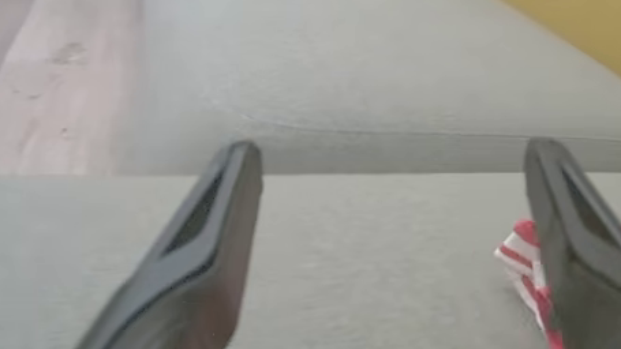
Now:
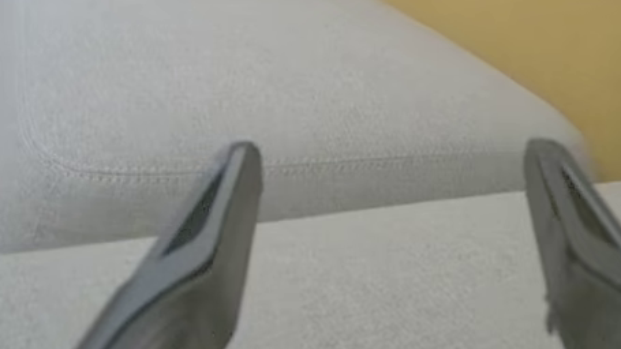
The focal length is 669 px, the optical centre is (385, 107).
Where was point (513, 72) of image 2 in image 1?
out of view
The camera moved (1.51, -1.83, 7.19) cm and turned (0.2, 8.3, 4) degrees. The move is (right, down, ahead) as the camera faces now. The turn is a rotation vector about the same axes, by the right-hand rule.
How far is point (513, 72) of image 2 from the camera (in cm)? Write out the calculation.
In image 1: out of view, so can't triangulate
Estimated depth ≈ 87.4 cm
